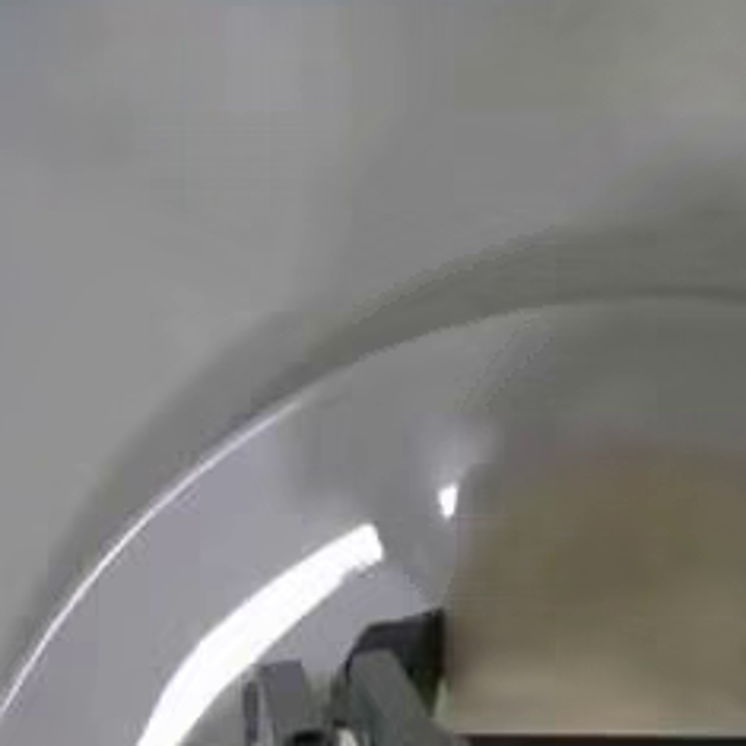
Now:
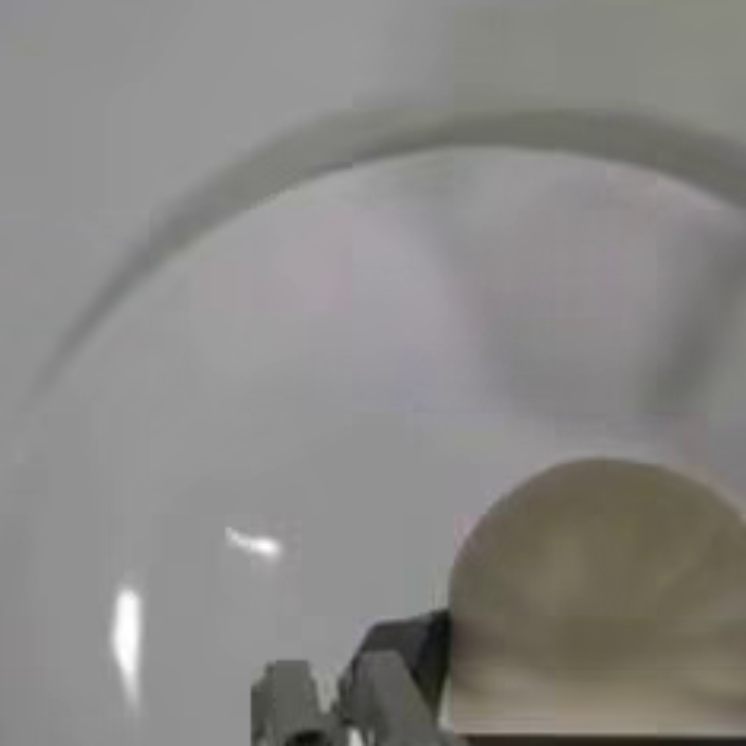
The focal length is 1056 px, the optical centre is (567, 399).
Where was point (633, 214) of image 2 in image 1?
[622, 355]
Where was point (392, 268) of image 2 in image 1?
[337, 530]
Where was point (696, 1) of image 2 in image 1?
[618, 50]
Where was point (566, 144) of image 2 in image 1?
[514, 288]
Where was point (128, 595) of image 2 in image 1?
out of view
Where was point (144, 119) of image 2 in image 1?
out of view
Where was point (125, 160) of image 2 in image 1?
out of view
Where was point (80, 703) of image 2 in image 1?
out of view
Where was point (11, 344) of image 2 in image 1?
out of view
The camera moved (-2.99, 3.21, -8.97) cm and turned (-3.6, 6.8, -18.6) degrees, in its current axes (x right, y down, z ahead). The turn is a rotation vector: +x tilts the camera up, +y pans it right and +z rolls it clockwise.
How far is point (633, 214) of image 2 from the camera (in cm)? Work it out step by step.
Match in image 1: (622, 355)
Lens distortion: small
Corrected for the turn = (622, 355) rotated by (3.6, -6.8, 18.6) degrees = (521, 289)
Shift in x = 521 − 633 = -112 px
Pixels from centre = 521 − 567 = -46 px
Depth = (focal length × move right − pixels from centre × move ahead) / shift = (1056 × (-2.99) − (-46) × (-8.97)) / (-112) = (-3157.44 − 412.62) / (-112) = -3570.06 / (-112) = 31.9 cm
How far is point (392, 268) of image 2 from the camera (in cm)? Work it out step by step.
Match in image 1: (337, 530)
Lens distortion: small
Corrected for the turn = (337, 530) rotated by (3.6, -6.8, 18.6) degrees = (184, 364)
Shift in x = 184 − 392 = -208 px
Pixels from centre = 184 − 567 = -383 px
Depth = (focal length × move right − pixels from centre × move ahead) / shift = (1056 × (-2.99) − (-383) × (-8.97)) / (-208) = (-3157.44 − 3435.51) / (-208) = -6592.95 / (-208) = 31.7 cm
